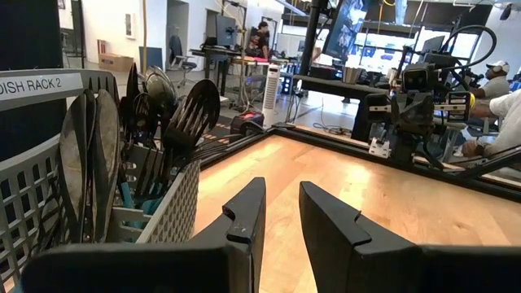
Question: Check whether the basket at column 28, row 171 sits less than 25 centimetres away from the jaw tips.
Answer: yes

